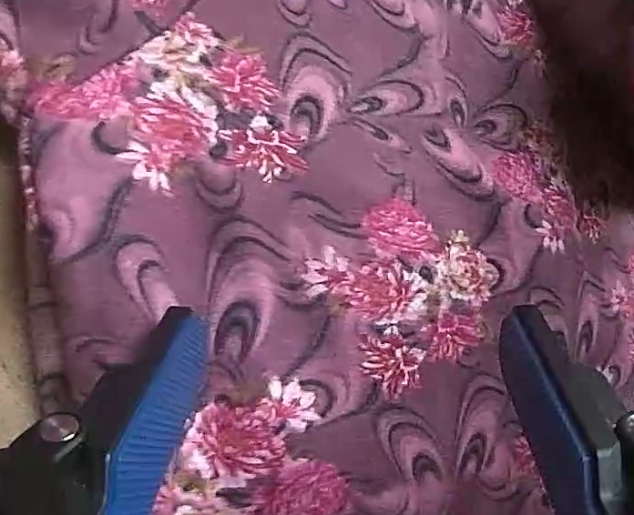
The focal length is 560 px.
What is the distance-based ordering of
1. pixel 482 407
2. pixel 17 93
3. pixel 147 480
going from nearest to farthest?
pixel 147 480, pixel 17 93, pixel 482 407

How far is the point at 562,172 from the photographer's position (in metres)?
0.207

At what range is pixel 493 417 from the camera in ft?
0.554

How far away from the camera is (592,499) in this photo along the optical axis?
0.066 m

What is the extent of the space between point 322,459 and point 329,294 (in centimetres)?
4.4

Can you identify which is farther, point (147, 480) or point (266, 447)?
point (266, 447)

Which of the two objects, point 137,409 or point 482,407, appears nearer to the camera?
point 137,409

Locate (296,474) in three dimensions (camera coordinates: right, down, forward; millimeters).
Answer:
(-6, 55, 134)

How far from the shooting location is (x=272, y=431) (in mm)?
134

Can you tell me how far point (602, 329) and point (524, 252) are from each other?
5.6cm

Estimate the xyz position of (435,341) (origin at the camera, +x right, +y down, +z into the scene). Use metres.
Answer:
(0.035, 0.025, 0.163)

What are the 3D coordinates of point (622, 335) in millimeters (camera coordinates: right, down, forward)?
(128, 37, 211)

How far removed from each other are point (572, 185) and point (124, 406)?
19.0cm

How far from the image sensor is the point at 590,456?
7.1 cm

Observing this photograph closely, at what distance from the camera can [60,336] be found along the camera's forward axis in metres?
0.113

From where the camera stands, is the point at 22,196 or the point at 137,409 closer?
the point at 137,409

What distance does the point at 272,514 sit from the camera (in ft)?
0.428

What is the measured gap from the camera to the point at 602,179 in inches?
8.64

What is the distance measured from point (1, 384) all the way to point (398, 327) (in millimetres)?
106

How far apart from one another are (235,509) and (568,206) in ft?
0.539

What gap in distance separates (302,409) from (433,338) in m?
0.047

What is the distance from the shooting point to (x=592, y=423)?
0.077 metres

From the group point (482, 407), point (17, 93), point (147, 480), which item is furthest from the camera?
point (482, 407)
